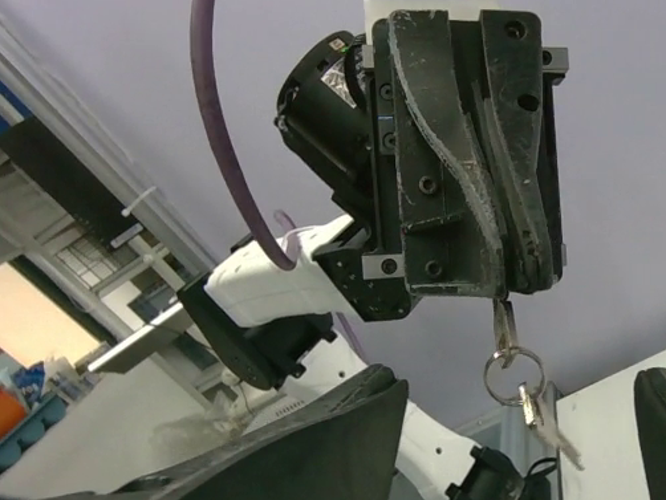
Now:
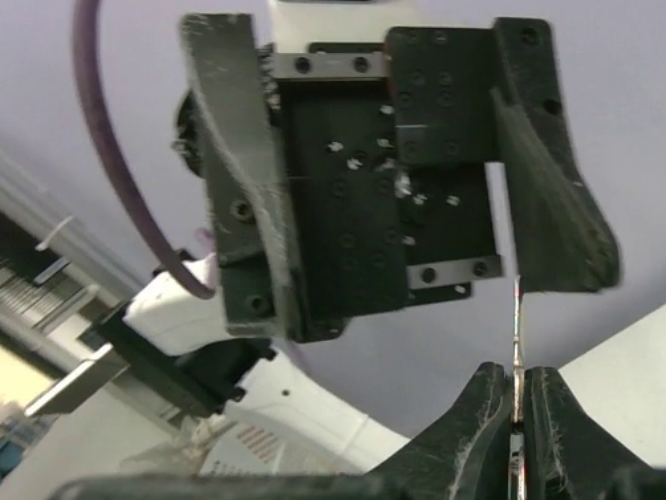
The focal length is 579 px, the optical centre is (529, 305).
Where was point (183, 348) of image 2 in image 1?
[254, 320]
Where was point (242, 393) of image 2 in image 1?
[301, 369]
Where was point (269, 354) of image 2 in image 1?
[329, 336]
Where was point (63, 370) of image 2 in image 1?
[112, 333]
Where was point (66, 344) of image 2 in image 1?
[117, 309]
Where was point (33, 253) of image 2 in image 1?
[114, 218]
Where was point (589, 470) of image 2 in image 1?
on the gripper
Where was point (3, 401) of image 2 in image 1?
[53, 357]
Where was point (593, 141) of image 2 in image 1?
[658, 159]
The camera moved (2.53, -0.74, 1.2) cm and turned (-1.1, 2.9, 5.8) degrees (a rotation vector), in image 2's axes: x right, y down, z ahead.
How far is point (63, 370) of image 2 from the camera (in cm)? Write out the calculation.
Match in image 1: (112, 333)
Lens distortion: too large to triangulate
Depth by eye ≈ 257.7 cm
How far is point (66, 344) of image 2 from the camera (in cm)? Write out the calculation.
Match in image 1: (117, 309)
Lens distortion: too large to triangulate
Depth by eye ≈ 256.2 cm
